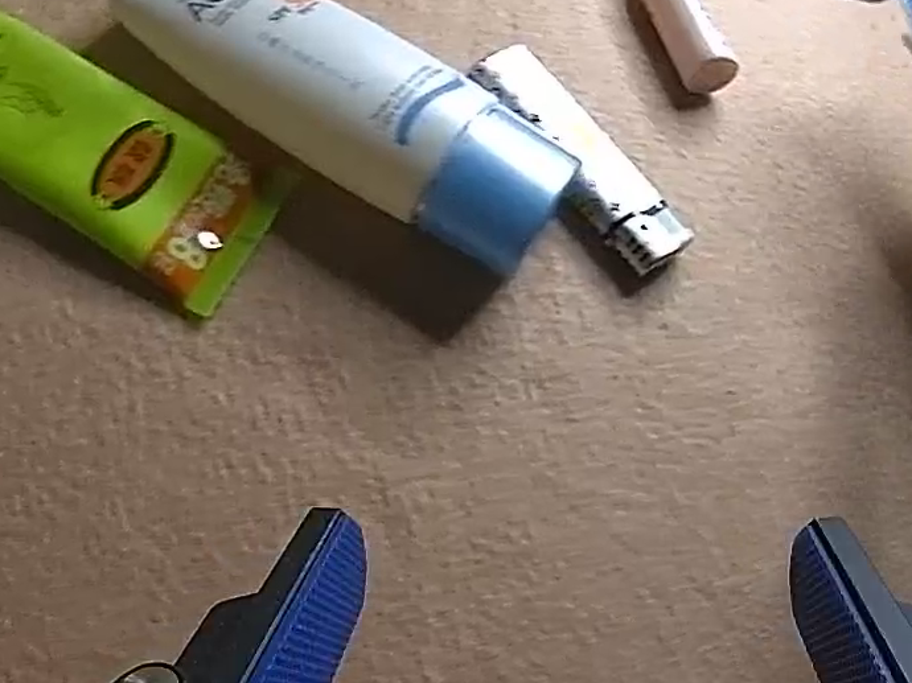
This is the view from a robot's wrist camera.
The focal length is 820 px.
**Scanning the image right to left, which of the blue cap at (x=496, y=190) or the green tube would the arm reach last? Format: JSON**
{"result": "the green tube"}

**If the green tube and the blue cap at (x=496, y=190) traded places, would the green tube then be on the right or left of the blue cap at (x=496, y=190) in the photo? Format: JSON**
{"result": "right"}

